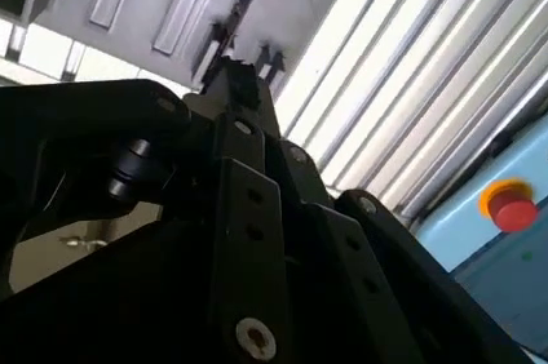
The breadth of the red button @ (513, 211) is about 3 cm.
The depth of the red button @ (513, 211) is 34 cm.
